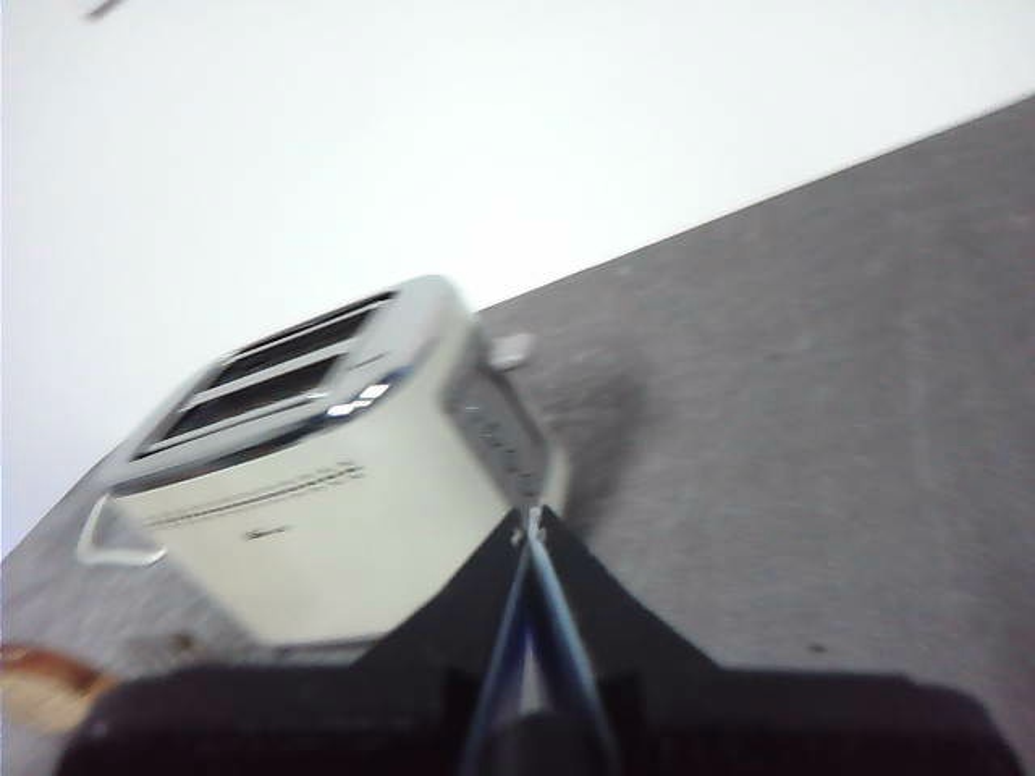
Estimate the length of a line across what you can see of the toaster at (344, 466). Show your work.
True size ≈ 23.7 cm
Opposite edges: (186, 572), (493, 367)
Apparent size = √((493 − 186)² + (572 − 367)²) = 369 px
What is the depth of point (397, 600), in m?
0.438
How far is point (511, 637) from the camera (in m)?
0.098
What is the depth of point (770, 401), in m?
0.496
